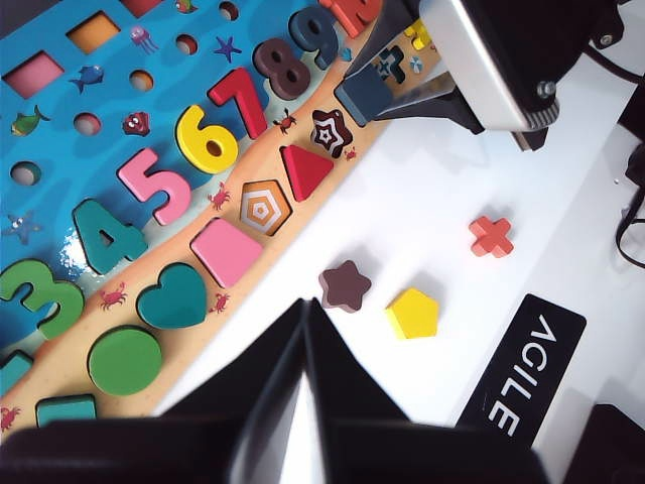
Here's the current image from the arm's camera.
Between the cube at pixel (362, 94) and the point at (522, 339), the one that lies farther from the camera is the point at (522, 339).
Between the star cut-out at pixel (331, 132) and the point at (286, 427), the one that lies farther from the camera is the star cut-out at pixel (331, 132).
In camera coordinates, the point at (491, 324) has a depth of 33.9 centimetres.
